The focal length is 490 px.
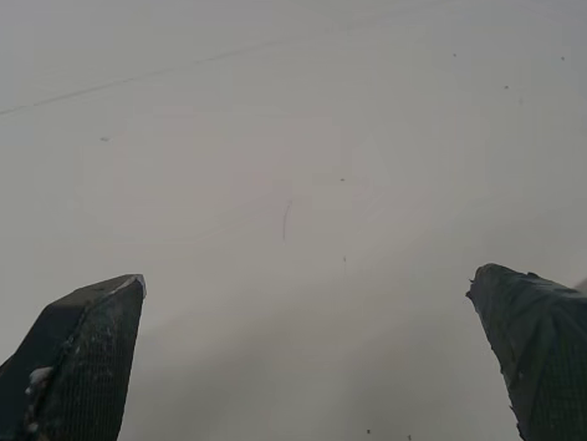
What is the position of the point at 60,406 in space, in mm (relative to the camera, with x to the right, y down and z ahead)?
(-31, 24, 61)

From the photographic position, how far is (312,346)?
0.15m

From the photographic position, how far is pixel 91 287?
0.288ft

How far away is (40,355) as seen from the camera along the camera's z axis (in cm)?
6.4

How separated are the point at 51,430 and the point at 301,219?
0.442 feet

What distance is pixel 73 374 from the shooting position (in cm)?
6.5

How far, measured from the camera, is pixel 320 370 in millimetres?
145

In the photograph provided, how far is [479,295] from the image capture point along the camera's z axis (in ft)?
0.33

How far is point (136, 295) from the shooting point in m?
0.10

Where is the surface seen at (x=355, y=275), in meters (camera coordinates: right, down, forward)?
(0.021, 0.019, 0.171)

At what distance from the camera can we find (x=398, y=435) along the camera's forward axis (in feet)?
0.41

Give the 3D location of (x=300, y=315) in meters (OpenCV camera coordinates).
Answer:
(0.002, 0.031, 0.160)

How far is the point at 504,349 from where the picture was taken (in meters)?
0.09
